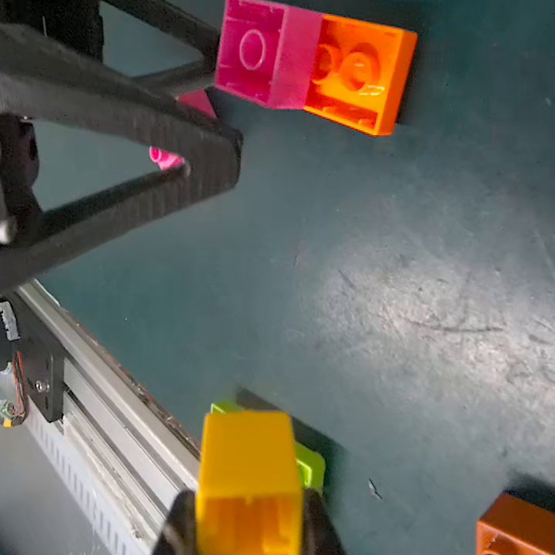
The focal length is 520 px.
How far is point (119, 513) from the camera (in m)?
0.360
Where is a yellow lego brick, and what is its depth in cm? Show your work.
Pixel: (250, 496)
Endpoints: (198, 538), (300, 538)
Size in the image = 300 - 198 = 102 px
Actual size ≈ 1.5 cm
Distance = focal length * actual size / size in the image = 520 * 1.5 / 102 = 7.6 cm
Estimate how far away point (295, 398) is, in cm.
23.4
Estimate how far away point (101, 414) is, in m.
0.372
